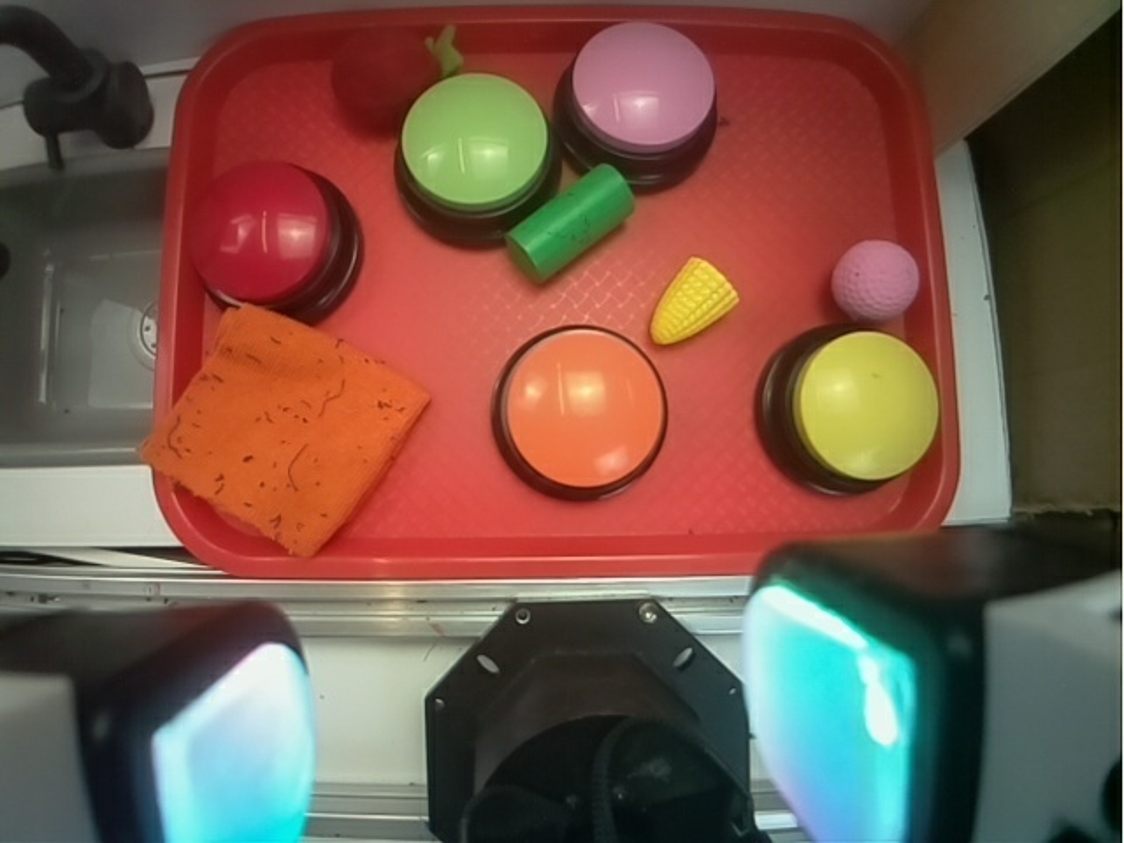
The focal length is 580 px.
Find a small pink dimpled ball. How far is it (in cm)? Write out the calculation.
Pixel: (877, 280)
Edge pixels: (831, 282), (919, 282)
Size in the image = 919 - 831 = 88 px
Actual size ≈ 4.2 cm
Distance from the camera = focal length · actual size / size in the image = 580 · 4.2 / 88 = 27.7 cm
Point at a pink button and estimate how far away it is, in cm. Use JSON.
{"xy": [645, 86], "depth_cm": 27.6}
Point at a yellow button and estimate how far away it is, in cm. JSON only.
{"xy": [861, 406], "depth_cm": 26.8}
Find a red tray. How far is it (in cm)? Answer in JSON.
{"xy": [441, 529], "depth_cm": 30.7}
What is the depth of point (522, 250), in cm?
28.9
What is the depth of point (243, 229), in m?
0.282
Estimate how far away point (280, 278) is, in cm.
28.8
